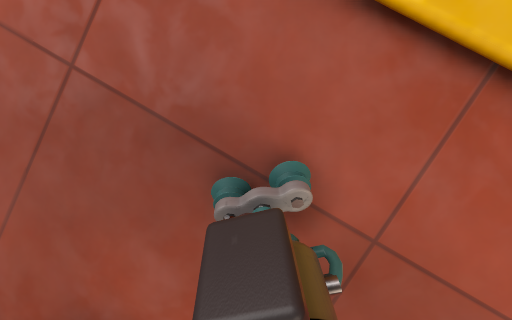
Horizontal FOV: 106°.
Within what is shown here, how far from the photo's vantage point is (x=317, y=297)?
75mm

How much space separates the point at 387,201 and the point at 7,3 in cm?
37.0

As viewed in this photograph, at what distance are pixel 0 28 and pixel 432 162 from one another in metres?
0.388

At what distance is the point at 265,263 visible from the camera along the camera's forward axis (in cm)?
5.9

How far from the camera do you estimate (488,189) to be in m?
0.146

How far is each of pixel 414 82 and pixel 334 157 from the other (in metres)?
0.080

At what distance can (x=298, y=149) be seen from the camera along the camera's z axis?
0.517ft

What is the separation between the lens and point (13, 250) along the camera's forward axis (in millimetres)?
191

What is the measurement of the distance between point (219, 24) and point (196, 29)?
0.020 meters

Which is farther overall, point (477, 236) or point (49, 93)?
point (49, 93)

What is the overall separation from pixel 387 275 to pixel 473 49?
17.6 centimetres

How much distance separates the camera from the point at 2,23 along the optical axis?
0.175 metres

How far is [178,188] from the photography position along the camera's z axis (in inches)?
6.69

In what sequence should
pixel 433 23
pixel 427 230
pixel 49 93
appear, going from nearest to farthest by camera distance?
pixel 433 23 → pixel 427 230 → pixel 49 93

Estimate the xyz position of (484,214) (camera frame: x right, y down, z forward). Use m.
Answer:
(0.174, 0.042, 0.147)

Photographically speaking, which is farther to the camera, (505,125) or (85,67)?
(85,67)

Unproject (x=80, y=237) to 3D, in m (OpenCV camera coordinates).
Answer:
(-0.166, 0.073, 0.183)

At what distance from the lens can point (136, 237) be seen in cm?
17.7

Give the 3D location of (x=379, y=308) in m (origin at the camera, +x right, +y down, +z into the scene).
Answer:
(0.102, 0.123, 0.160)

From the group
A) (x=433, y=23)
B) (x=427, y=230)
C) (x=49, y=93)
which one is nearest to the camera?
(x=433, y=23)

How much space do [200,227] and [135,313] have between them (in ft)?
0.355

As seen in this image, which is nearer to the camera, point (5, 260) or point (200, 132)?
point (200, 132)

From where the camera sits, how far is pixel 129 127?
0.170m
